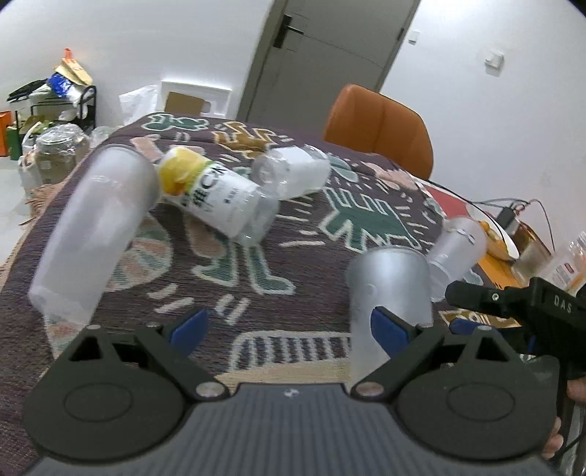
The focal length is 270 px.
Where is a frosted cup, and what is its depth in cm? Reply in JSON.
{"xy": [460, 245], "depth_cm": 32.4}
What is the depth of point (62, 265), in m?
0.138
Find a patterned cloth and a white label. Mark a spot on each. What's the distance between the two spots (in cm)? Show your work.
Patterned cloth: pixel (279, 324), depth ≈ 22.8 cm
White label: pixel (218, 197), depth ≈ 24.5 cm
Difference across the image ≈ 12.6 cm
Depth difference = 24.5 − 22.8 = 1.7 cm
Distance = √(difference across the image² + depth difference²) = √(12.6² + 1.7²) = 12.7 cm
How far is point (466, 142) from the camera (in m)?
0.979
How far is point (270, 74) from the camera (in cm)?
144.1
